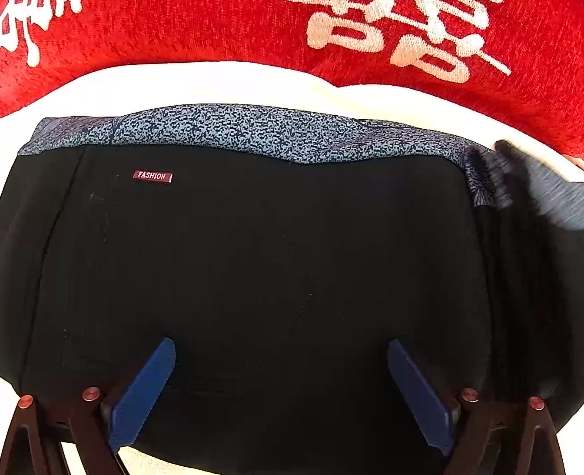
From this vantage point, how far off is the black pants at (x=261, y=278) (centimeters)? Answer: 13.2cm
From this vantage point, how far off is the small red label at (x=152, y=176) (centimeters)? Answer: 14.9cm
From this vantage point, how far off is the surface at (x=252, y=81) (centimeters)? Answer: 19.6cm
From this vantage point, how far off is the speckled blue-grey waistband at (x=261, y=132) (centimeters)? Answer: 16.1cm
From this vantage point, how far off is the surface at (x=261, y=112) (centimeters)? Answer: 16.4cm
